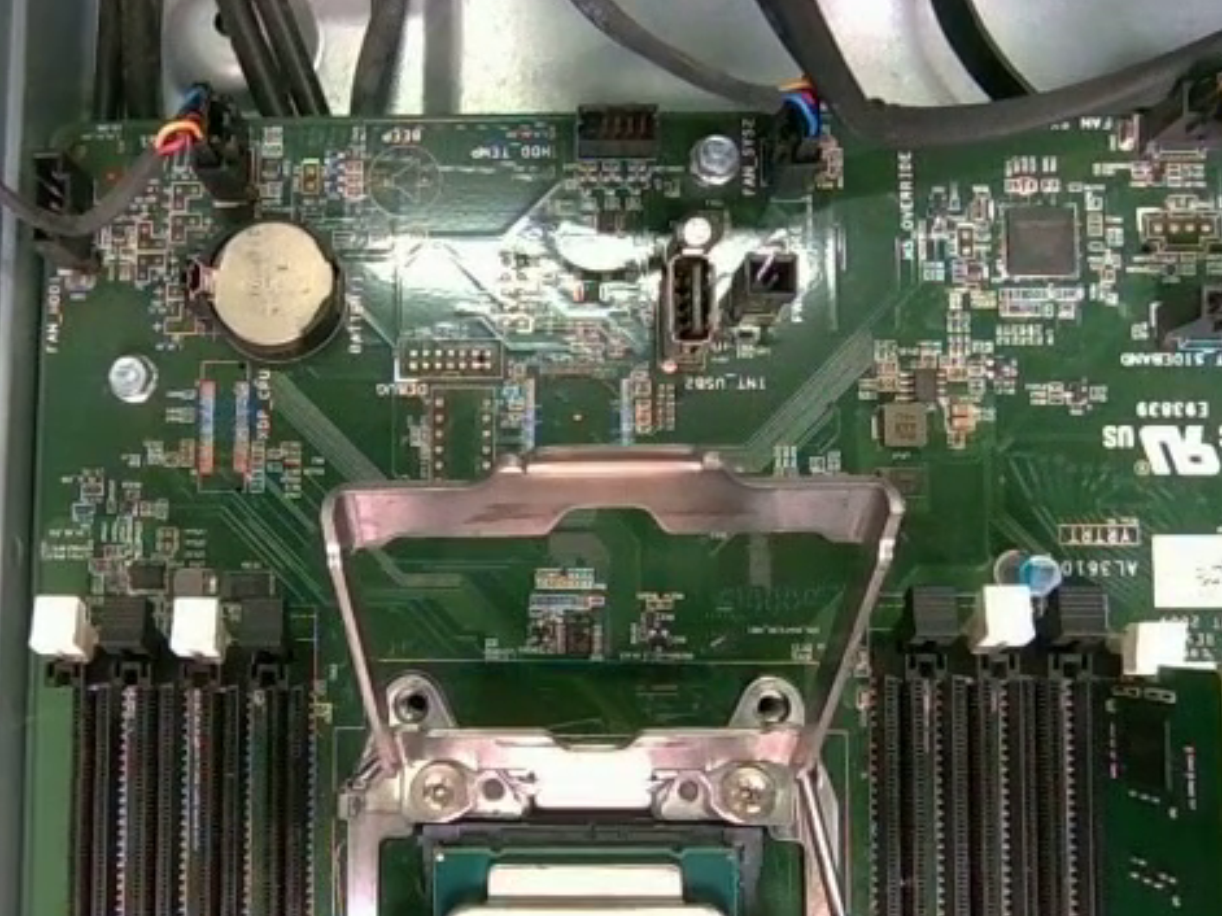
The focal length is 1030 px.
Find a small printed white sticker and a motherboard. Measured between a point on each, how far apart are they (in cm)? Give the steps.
Small printed white sticker: pixel (1192, 569), depth ≈ 15.9 cm
Motherboard: pixel (535, 424), depth ≈ 16.5 cm
Offset in the image plane ≈ 10.5 cm
Depth offset = 16.5 - 15.9 = 0.6 cm
Distance = √(offset in the image plane² + depth offset²) = √(10.5² + 0.6²) = 10.5 cm
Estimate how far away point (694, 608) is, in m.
0.162
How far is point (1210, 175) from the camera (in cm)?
16.3
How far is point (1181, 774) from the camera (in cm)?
13.3
